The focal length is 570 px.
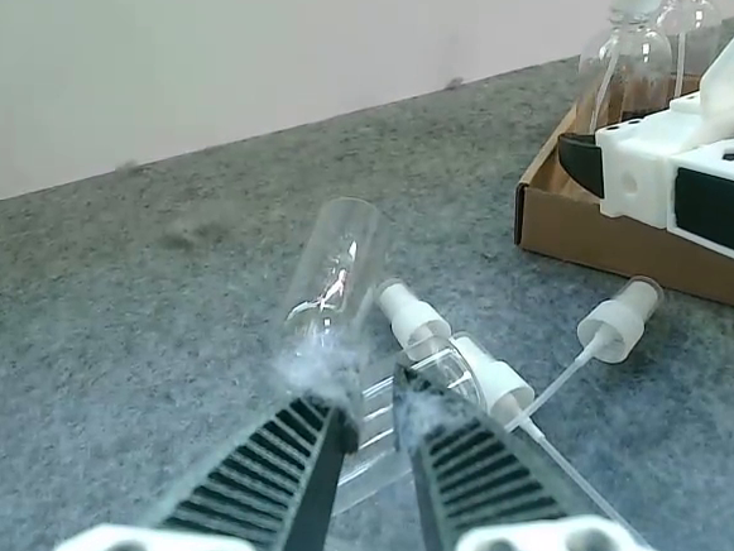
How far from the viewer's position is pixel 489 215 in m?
0.343

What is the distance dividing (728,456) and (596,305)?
0.088m

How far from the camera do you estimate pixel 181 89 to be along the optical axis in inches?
16.76

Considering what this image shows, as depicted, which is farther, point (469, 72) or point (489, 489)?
point (469, 72)

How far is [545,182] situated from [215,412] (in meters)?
0.205

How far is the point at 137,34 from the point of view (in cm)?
39.6

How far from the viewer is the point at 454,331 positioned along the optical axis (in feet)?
0.906

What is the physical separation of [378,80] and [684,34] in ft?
0.755

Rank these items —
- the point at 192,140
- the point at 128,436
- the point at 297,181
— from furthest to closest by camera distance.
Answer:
the point at 192,140, the point at 297,181, the point at 128,436

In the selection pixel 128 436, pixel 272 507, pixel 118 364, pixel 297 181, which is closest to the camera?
pixel 272 507

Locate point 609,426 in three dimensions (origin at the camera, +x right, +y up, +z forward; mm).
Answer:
(97, -61, 227)

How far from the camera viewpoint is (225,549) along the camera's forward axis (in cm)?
7.5

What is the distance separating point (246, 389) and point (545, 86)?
0.349 m

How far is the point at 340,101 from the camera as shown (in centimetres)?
46.6

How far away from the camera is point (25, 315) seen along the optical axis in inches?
12.96

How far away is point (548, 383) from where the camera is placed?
247mm

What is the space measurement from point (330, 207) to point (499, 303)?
13.6 centimetres

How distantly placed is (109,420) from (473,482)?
0.219 meters

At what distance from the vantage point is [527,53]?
48.9cm

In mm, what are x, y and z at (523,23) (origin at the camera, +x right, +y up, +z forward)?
(129, 207, 472)

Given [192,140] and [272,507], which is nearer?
[272,507]

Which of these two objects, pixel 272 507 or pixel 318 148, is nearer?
pixel 272 507

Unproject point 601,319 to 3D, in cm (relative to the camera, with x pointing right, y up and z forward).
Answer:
(10.1, -1.9, 24.3)
